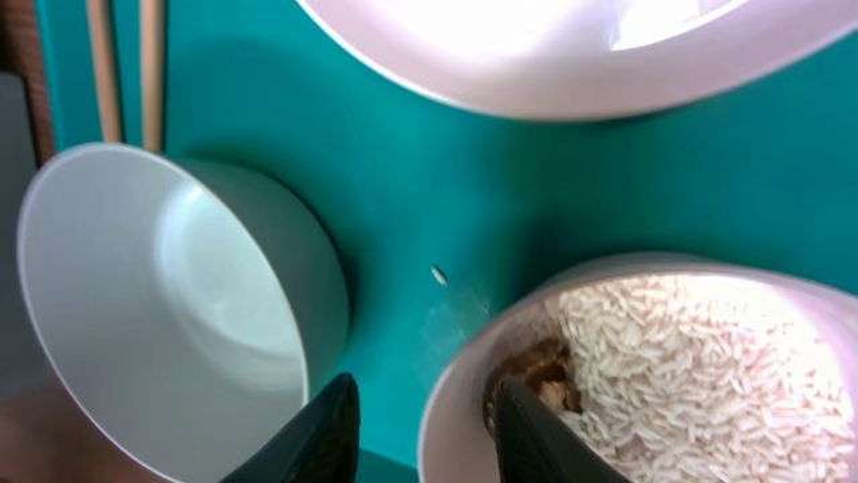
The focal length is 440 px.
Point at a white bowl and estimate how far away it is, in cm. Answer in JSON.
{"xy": [182, 283], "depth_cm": 18.8}
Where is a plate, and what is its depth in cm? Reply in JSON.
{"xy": [546, 59], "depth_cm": 11.7}
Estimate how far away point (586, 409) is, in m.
0.129
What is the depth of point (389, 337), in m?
0.166
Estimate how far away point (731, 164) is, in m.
0.114
